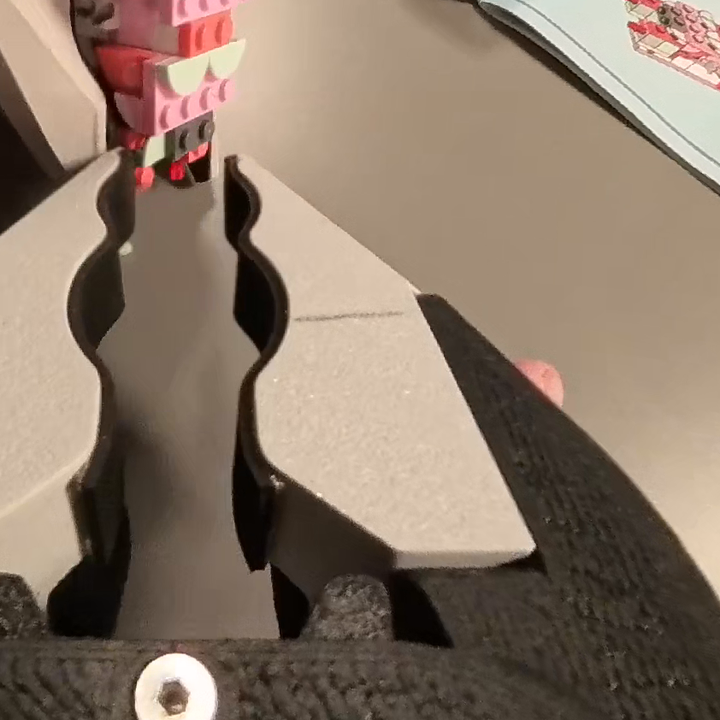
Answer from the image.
[request] From the camera, how far is point (396,235)? Use a full sentence.
[reply] Point (396,235) sits 191 mm from the camera.
[request] Of point (148,128) and point (712,375), which one is farther from the camera? Use a full sentence.
[reply] Ranking point (712,375) and point (148,128) by depth, the farther comes out as point (712,375).
[request] Is the separation between point (313,62) and the camera under 500 mm?
[reply] yes
[request] distance from camera to point (269,279)? Use a full sentence.
[reply] The z-distance from the camera to point (269,279) is 98 mm.
[request] in the picture how much farther away point (202,456) is than point (338,322)
Use a full sentence.
[reply] Point (202,456) sits deeper in the scene than point (338,322), by 66 mm.
